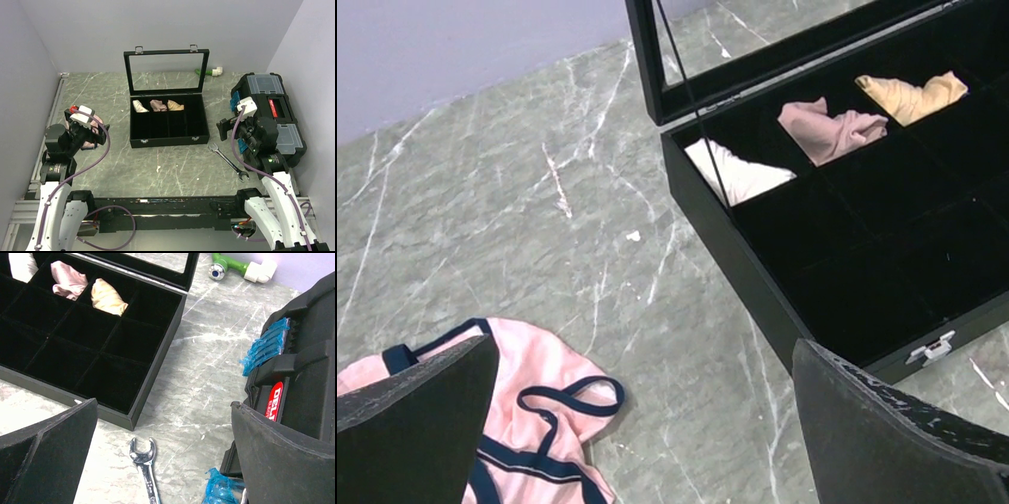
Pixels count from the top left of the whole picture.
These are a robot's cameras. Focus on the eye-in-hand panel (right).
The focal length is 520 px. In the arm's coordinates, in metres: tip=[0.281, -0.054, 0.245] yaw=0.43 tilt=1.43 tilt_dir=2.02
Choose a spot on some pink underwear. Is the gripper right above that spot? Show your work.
Pink underwear: pixel (539, 359)
Where the gripper would land: (697, 493)
Error right in the picture ≈ -0.117 m
Error up in the picture ≈ 0.095 m
Picture right, in the arm's axes = (cos(yaw), sin(yaw)) = (cos(0.43), sin(0.43)) = (0.909, 0.417)
Picture up, in the arm's axes = (-sin(yaw), cos(yaw)) = (-0.417, 0.909)
Move = error right × picture right + error up × picture up = -0.117 × (0.909, 0.417) + 0.095 × (-0.417, 0.909) = (-0.146, 0.038) m
Goal = tip + move = (0.281, -0.054) + (-0.146, 0.038) = (0.135, -0.016) m
Distance to move = √((-0.146)² + 0.038²) = 0.151 m
Lined up (within 0.02 m)? 0.151 ≥ 0.02, so no
